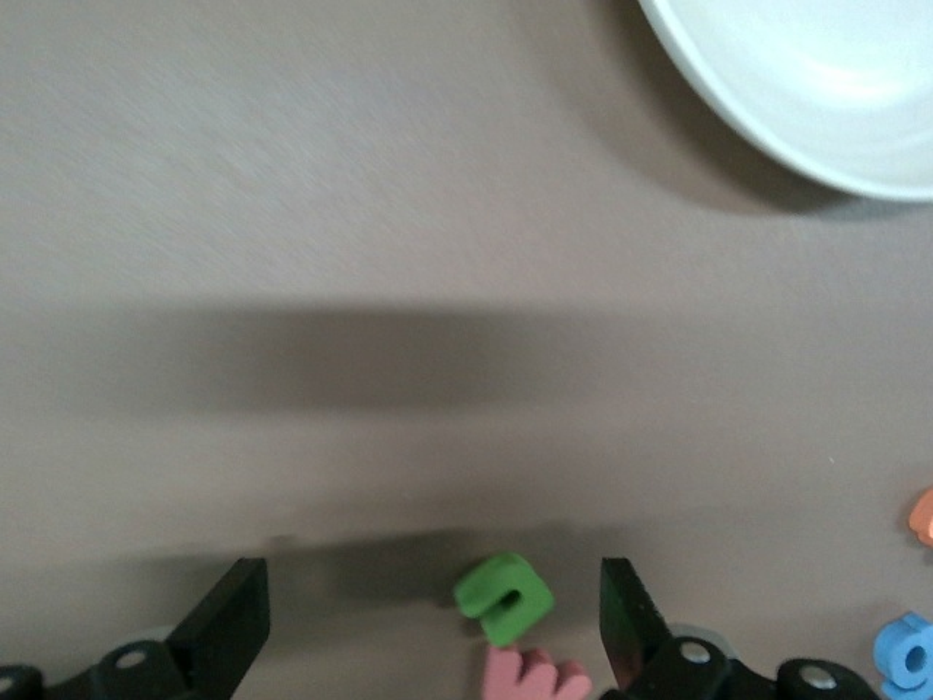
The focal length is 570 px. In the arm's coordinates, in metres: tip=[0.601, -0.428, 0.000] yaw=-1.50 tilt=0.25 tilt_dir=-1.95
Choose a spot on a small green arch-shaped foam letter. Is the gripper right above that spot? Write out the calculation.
Small green arch-shaped foam letter: pixel (503, 595)
Spot straight below the gripper: (431, 555)
Offset right in the picture ≈ 0.022 m
Offset up in the picture ≈ -0.016 m
Picture right, in the arm's axes = (cos(yaw), sin(yaw)) = (cos(-1.50), sin(-1.50)) = (0.071, -0.997)
Picture up, in the arm's axes = (-sin(yaw), cos(yaw)) = (0.997, 0.071)
Move = offset right * picture right + offset up * picture up = 0.022 * (0.071, -0.997) + (-0.016) * (0.997, 0.071) = (-0.014, -0.023) m
New position = tip + move = (0.601, -0.428) + (-0.014, -0.023) = (0.587, -0.451) m
Length of the move = sqrt((-0.014)^2 + (-0.023)^2) = 0.027 m
Lined up (within 0.02 m)? 0.027 >= 0.02, so no
